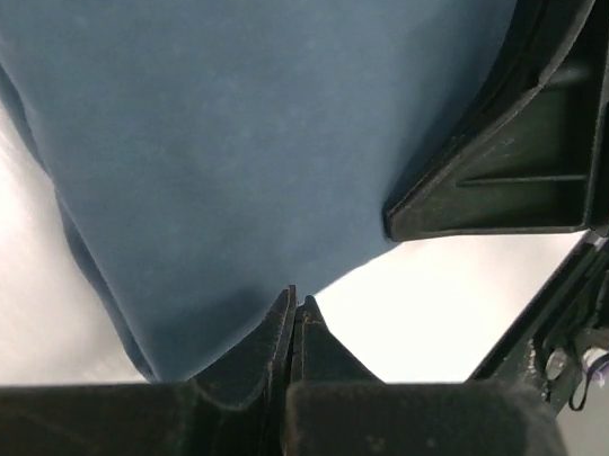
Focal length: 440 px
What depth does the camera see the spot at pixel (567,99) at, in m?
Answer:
0.163
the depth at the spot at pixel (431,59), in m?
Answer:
0.191
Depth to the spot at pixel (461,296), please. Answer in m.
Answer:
0.272
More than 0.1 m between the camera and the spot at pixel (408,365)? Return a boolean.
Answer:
true
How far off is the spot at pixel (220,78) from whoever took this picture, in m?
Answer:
0.140
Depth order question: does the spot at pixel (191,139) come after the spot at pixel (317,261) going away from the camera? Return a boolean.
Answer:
false
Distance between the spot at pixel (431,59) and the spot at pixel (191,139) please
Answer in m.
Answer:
0.113
